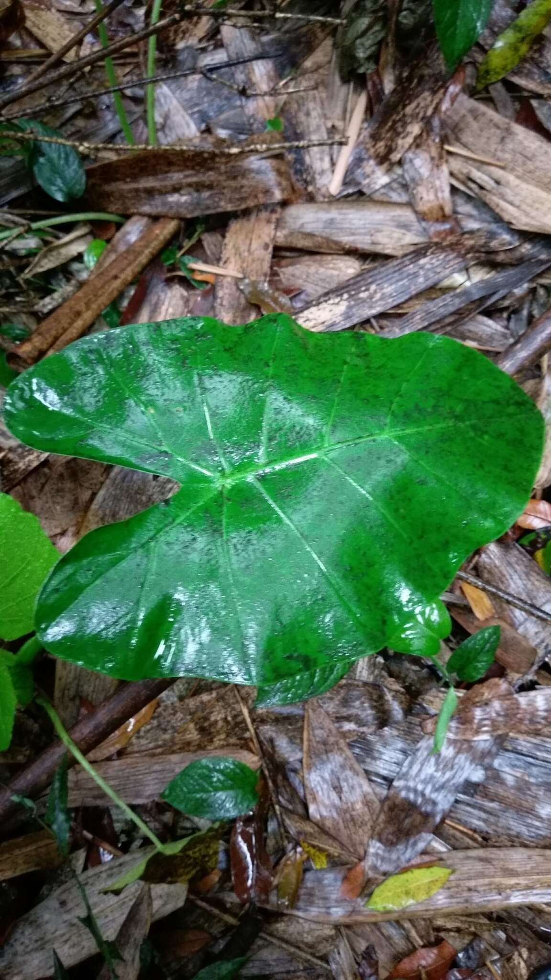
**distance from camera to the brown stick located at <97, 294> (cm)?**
57.9 centimeters, roughly.

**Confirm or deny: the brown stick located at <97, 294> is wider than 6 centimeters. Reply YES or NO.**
NO

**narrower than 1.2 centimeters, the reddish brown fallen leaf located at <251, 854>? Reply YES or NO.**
NO

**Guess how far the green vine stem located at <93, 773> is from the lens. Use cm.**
44.9 centimeters.

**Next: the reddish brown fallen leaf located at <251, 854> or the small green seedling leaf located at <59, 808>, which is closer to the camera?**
The small green seedling leaf is in front.

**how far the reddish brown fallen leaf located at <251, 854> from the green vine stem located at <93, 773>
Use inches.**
Around 5.6 inches, point to point.

